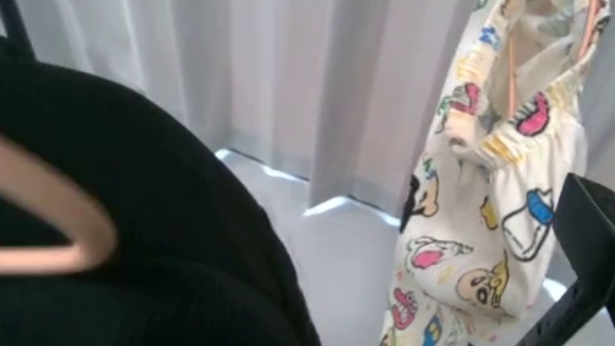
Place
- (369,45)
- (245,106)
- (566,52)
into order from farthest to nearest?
(245,106), (369,45), (566,52)

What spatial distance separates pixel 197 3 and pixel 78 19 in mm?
485

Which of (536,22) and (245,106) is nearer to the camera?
(536,22)

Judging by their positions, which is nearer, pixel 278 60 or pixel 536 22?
pixel 536 22

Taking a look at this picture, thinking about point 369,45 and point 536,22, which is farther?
point 369,45

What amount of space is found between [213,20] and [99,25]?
0.419 metres

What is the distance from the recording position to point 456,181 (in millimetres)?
382

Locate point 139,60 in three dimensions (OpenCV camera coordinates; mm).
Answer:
(-495, -333, 1462)

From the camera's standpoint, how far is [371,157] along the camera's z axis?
135.3 centimetres

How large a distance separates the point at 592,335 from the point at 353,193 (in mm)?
793

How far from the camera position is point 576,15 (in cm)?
31.7

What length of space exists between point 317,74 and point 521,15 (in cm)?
91.4

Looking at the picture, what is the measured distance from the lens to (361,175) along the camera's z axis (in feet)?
4.656

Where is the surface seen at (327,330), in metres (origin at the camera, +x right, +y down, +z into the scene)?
(0.053, 0.403, 1.171)

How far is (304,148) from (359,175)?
186 mm

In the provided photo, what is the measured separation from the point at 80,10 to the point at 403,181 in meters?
1.072

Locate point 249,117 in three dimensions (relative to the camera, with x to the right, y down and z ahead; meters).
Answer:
(-0.173, -0.165, 1.465)

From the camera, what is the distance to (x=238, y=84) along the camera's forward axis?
140.3 centimetres

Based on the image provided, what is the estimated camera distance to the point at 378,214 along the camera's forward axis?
1444mm

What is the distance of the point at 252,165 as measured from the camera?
5.078 feet

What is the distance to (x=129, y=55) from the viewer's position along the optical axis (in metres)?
1.505

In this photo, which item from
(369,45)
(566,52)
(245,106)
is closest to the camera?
(566,52)

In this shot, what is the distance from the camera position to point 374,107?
1.237 m
